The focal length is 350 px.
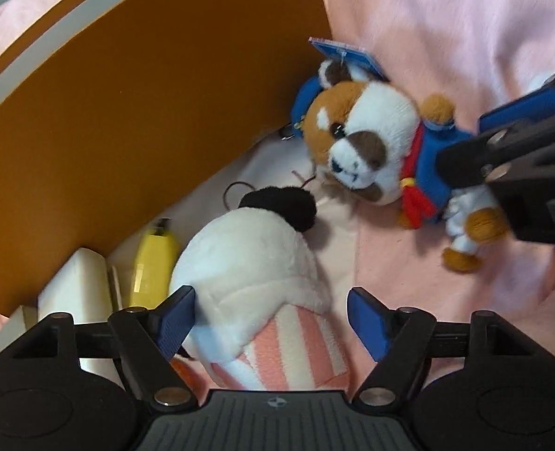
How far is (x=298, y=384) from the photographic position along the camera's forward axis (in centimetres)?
11.9

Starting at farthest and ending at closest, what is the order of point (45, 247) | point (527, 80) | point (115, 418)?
1. point (45, 247)
2. point (527, 80)
3. point (115, 418)

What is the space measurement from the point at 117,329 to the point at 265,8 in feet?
0.495

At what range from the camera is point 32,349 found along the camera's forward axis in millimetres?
70

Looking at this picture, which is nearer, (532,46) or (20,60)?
(532,46)

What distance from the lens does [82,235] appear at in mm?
185

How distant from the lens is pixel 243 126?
19.3 centimetres

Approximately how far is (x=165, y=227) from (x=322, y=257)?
9.2 cm

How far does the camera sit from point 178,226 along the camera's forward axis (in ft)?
0.697

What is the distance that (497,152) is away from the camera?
0.088 m

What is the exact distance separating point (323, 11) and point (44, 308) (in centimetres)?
24.3

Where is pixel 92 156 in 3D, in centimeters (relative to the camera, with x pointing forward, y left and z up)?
(15.5, 9.3, 3.4)

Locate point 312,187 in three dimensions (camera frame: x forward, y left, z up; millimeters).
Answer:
(204, -21, 23)

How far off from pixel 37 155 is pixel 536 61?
245 millimetres

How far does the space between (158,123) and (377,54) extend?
0.129 m

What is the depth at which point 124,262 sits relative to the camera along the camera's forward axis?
0.207 meters

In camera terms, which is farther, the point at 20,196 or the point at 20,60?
the point at 20,60

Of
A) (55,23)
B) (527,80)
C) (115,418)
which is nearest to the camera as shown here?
(115,418)

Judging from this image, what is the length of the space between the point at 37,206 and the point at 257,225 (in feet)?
0.395

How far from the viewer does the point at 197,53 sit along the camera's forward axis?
146 millimetres

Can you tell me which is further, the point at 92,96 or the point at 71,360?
the point at 92,96

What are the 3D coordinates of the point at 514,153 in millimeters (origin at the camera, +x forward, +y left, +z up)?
(81, -68, 20)

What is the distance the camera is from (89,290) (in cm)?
17.0
